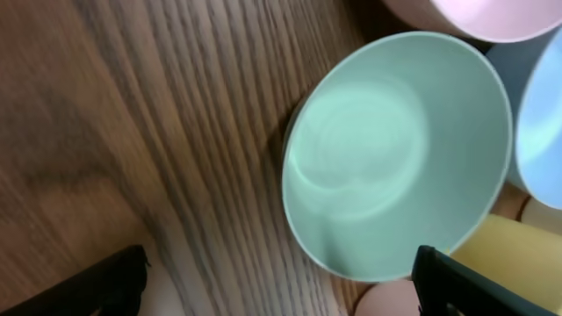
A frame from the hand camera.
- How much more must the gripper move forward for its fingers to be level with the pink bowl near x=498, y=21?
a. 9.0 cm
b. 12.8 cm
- a.
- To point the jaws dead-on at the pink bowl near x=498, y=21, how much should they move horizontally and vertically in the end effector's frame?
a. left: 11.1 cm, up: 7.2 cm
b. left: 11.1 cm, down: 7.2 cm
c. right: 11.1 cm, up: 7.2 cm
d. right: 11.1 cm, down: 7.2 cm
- c.
